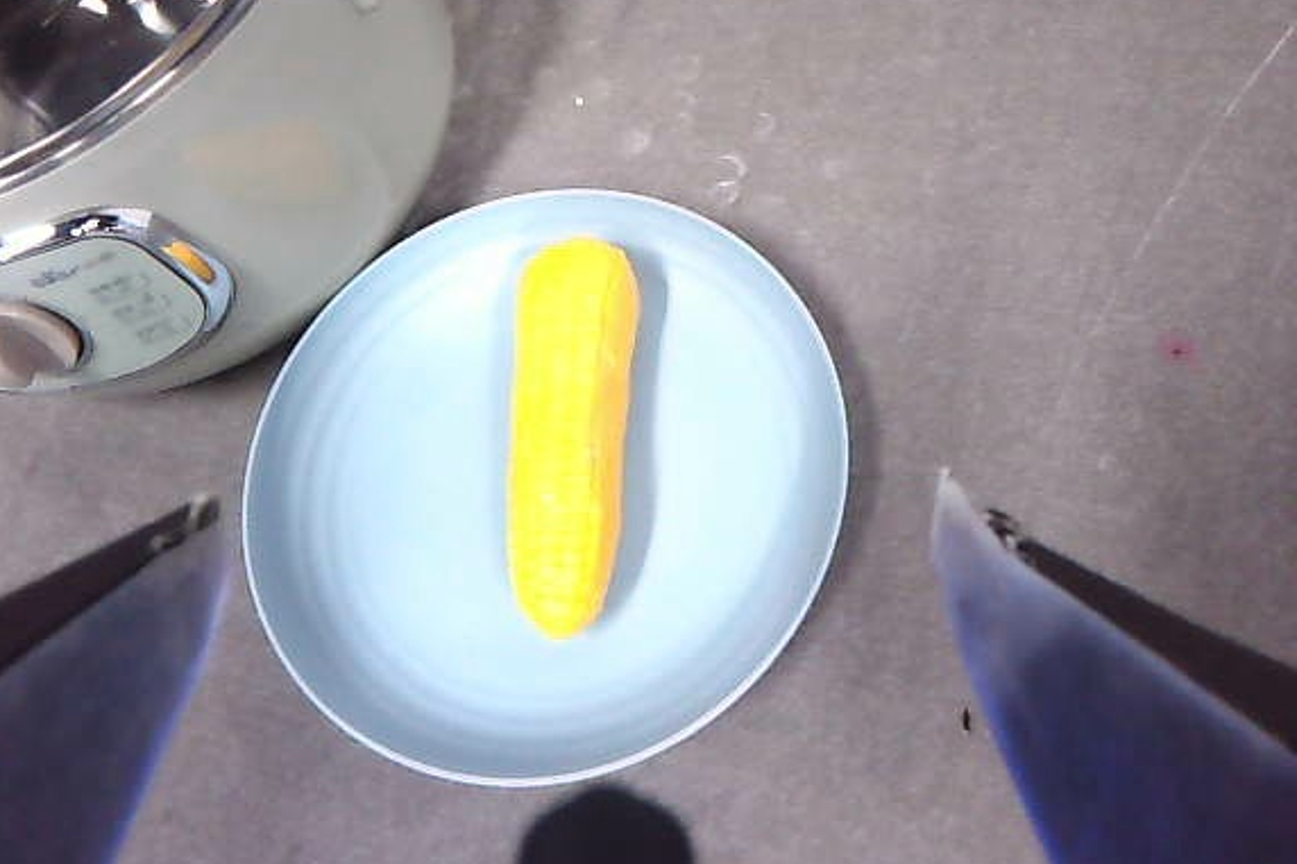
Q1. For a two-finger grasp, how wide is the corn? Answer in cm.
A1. approx. 3.6 cm

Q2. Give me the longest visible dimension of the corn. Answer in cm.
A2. approx. 12.9 cm

